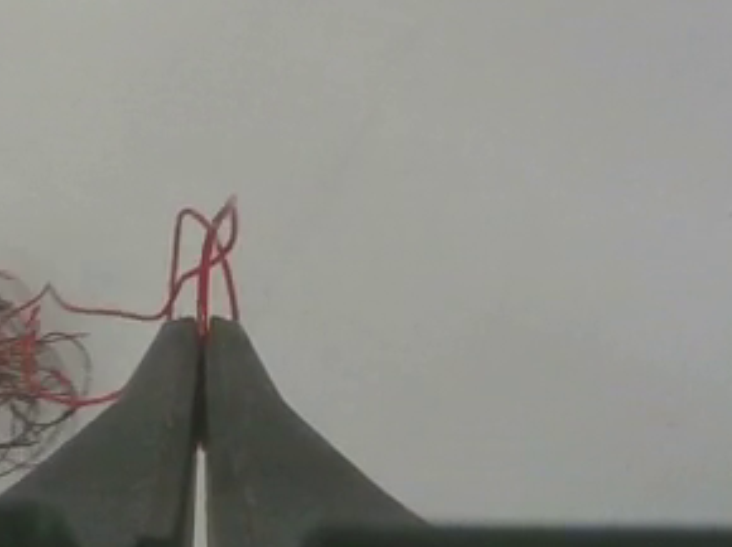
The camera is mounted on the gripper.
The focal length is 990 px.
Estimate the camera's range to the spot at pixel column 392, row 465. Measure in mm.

It's 533 mm away.

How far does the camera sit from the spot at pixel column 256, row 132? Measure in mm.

Somewhere near 624 mm.

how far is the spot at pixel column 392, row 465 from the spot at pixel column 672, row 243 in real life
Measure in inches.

Close to 7.9 in.

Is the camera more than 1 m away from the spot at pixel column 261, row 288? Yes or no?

No

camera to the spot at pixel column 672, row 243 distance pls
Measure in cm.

I'd say 57.4 cm.

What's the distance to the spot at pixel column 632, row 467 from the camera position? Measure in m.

Around 0.528 m.

